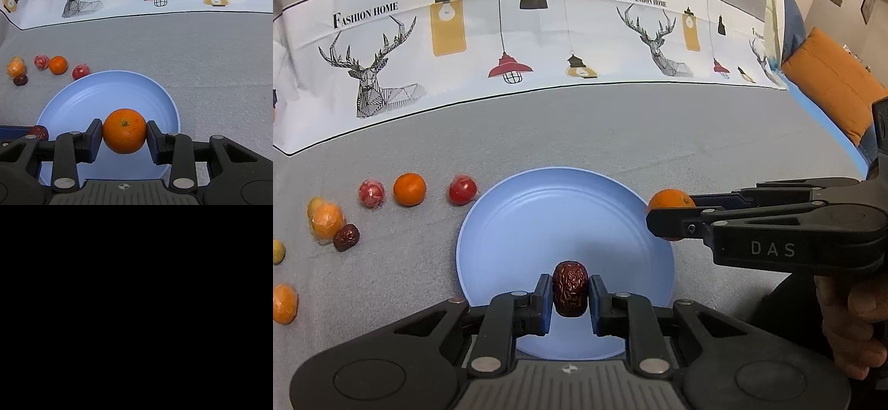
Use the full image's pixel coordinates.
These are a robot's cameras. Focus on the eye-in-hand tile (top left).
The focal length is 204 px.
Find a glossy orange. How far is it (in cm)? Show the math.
Position in the image: (124, 130)
Edge pixels: (124, 108), (124, 154)
Span in the image = 154 − 108 = 46 px
Actual span ≈ 3.2 cm
Distance from the camera = focal length × actual span ÷ span in the image = 204 × 3.2 ÷ 46 = 14.2 cm
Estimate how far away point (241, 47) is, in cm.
32.2
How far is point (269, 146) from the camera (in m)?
0.20
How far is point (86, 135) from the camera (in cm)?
10.8
